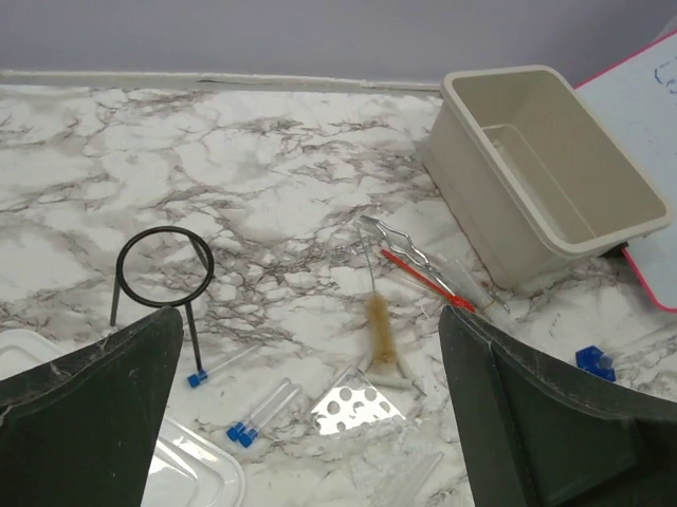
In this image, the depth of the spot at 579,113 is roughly 25.6in.
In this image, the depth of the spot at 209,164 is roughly 24.5in.
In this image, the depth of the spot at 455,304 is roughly 23.1in.
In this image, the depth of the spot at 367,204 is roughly 25.6in.
